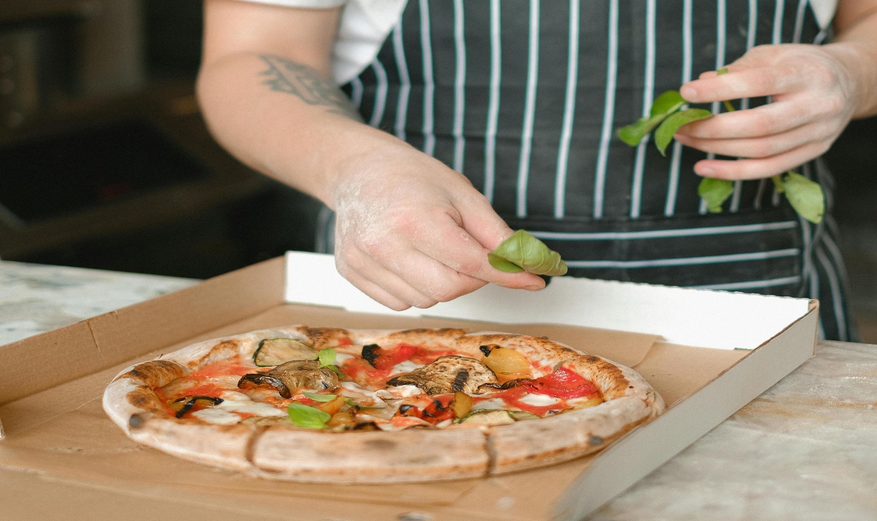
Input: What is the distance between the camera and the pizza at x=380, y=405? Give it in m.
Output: 0.802
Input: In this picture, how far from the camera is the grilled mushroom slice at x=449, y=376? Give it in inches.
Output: 32.7
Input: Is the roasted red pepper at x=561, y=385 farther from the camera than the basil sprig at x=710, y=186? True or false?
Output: false
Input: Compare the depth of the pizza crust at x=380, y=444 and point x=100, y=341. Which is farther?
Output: point x=100, y=341
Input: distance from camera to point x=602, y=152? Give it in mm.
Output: 1020
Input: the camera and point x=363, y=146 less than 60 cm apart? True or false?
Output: false
